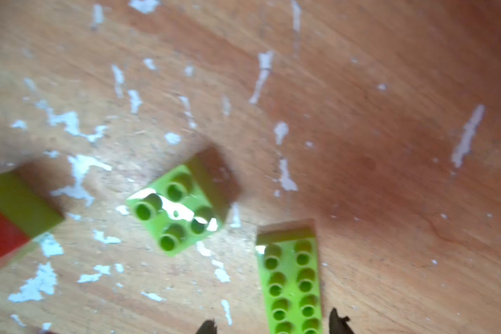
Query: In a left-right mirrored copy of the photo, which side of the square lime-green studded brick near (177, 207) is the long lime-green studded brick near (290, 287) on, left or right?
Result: left
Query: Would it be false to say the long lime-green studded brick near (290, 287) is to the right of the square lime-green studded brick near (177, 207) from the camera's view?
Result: no
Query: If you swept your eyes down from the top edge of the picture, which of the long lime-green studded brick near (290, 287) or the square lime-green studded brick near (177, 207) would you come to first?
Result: the square lime-green studded brick
